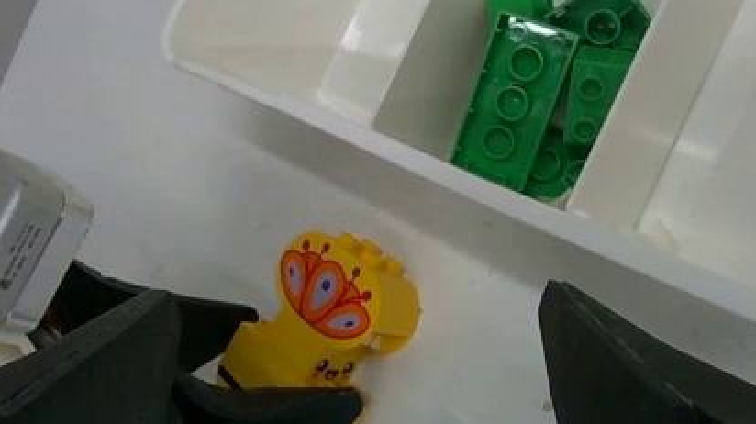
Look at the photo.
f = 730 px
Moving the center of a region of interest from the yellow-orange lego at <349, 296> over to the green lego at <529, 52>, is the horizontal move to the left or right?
right
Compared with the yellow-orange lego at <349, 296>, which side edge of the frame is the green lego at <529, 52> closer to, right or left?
right
